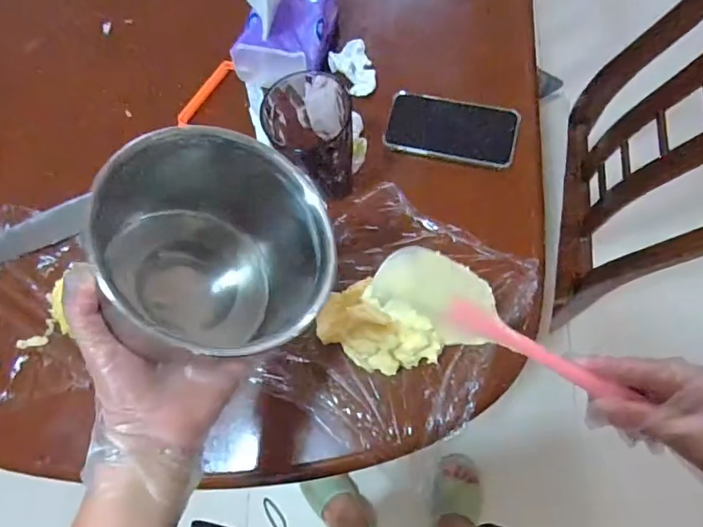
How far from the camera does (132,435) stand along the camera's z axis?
0.302 metres

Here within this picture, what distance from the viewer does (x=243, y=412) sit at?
50.3cm

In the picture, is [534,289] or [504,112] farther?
[504,112]

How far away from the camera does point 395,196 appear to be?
0.562m

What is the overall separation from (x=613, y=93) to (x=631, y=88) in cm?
5.9

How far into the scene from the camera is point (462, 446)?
43.45 inches

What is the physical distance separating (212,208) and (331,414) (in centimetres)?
25.4

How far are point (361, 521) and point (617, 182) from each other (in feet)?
2.778

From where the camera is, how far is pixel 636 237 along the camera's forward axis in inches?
44.54

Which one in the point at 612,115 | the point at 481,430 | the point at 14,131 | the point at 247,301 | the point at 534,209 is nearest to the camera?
the point at 247,301

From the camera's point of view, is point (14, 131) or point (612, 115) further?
point (612, 115)

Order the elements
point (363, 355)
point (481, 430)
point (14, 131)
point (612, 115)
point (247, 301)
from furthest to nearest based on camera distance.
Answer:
point (481, 430) → point (612, 115) → point (14, 131) → point (363, 355) → point (247, 301)

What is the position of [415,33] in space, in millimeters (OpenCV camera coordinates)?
(80, -289, 614)

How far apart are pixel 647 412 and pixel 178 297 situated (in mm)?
337

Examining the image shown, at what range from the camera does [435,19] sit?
0.616m

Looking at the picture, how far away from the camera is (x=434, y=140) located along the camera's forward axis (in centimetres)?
58.7

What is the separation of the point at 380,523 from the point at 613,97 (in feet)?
3.219

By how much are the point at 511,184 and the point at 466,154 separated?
64mm

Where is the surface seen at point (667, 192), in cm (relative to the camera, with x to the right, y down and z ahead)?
(67.8, -15.2, 104.6)

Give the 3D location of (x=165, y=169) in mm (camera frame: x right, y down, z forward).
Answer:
(-135, -68, 354)

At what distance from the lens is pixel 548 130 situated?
2.863 feet

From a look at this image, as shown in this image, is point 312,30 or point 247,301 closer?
point 247,301

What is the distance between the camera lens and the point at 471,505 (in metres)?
1.063
